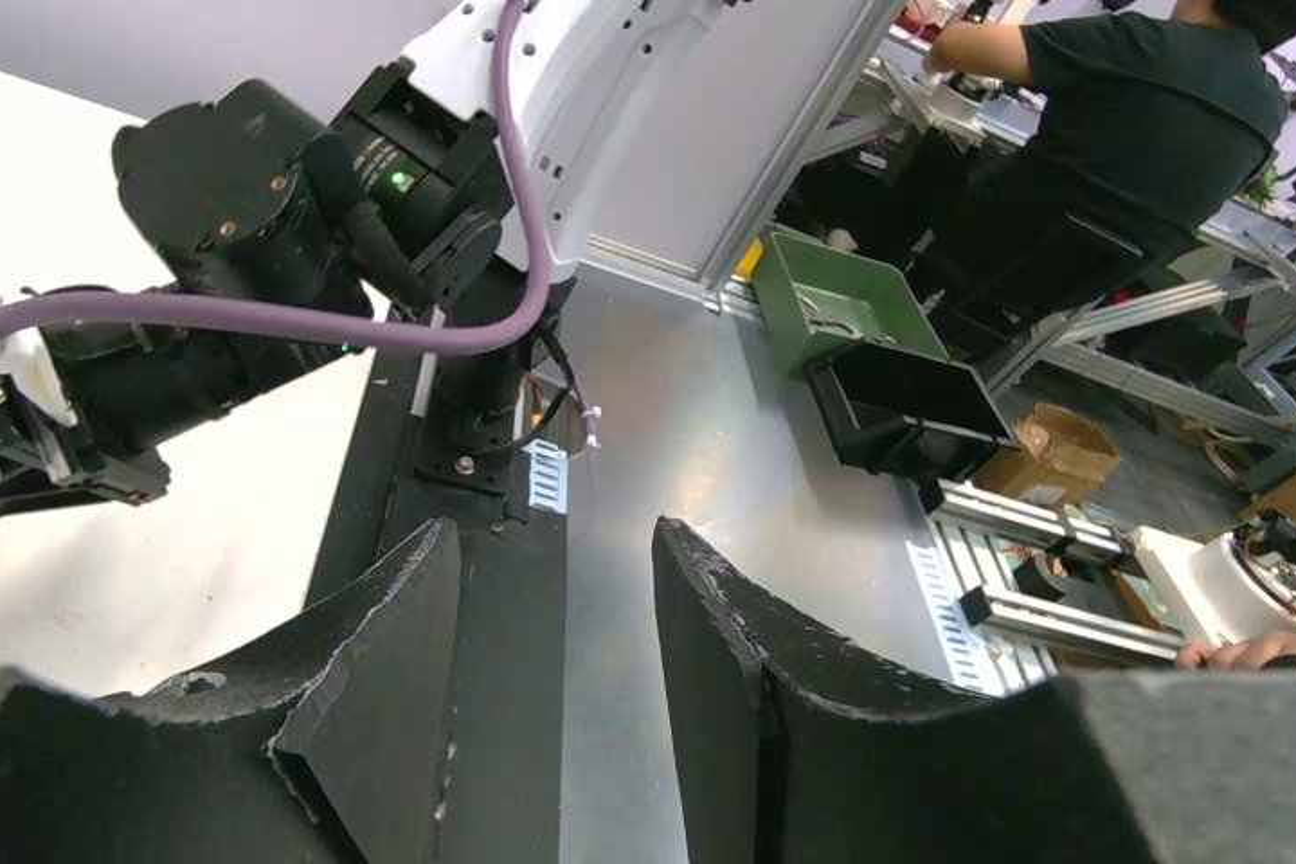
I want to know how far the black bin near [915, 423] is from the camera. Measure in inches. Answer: 28.9
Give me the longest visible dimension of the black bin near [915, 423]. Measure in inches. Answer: 7.8
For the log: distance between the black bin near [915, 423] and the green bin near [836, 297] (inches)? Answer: 13.0
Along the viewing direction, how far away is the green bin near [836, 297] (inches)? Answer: 40.0
